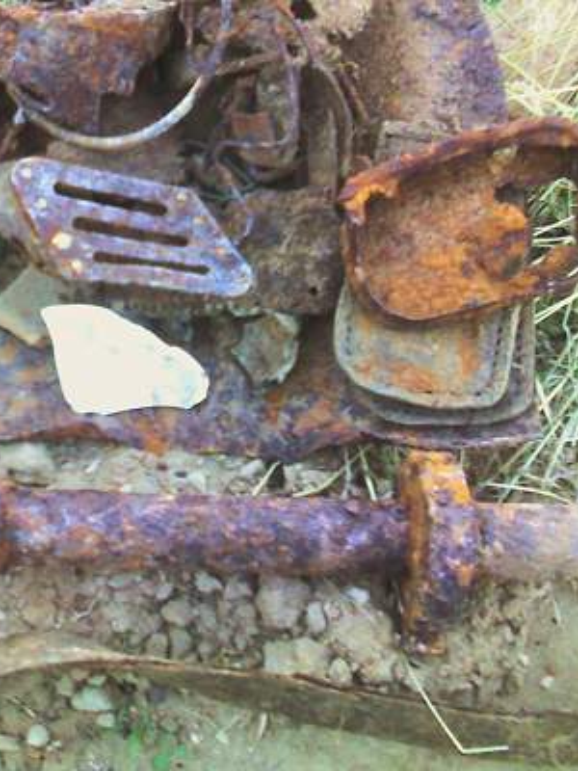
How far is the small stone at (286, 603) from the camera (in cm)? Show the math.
Opposite edges: (255, 597), (310, 597)
Real size ≈ 2.4 cm
Size in pixels = 310 − 255 = 55 px
Focal length ≈ 1020 px
Depth = focal length × real size / size in pixels = 1020 × 2.4 / 55 = 44.5 cm
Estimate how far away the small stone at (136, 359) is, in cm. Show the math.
Opposite edges: (55, 369), (205, 369)
Real size ≈ 6.7 cm
Size in pixels = 205 − 55 = 150 px
Depth = focal length × real size / size in pixels = 1020 × 6.7 / 150 = 45.6 cm
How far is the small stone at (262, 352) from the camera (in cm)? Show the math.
Opposite edges: (265, 311), (265, 383)
Real size ≈ 3.3 cm
Size in pixels = 383 − 311 = 72 px
Depth = focal length × real size / size in pixels = 1020 × 3.3 / 72 = 46.8 cm
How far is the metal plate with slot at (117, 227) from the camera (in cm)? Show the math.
Opposite edges: (21, 212), (247, 260)
Real size ≈ 9.8 cm
Size in pixels = √((247 − 21)² + (260 − 212)²) = 231 px
Depth = focal length × real size / size in pixels = 1020 × 9.8 / 231 = 43.3 cm
